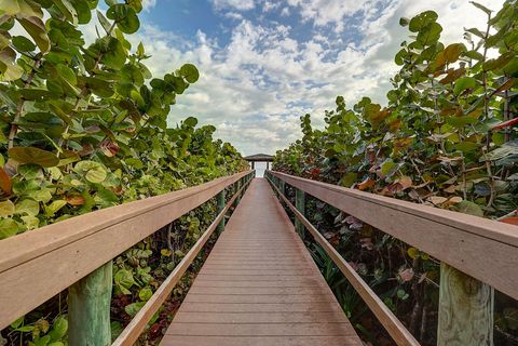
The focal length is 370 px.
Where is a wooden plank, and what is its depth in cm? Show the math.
Pixel: (262, 329)
Edges: (167, 331), (355, 333)
Size in pixels = sqrt((355 - 167)**2 + (333 - 331)**2) = 188 px
Physical size ~ 134.6 cm
Distance from the camera = focal length * physical size / size in pixels = 370 * 134.6 / 188 = 264.9 cm
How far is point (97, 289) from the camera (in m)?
1.545
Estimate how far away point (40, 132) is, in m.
1.733
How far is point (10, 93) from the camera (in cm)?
166.5
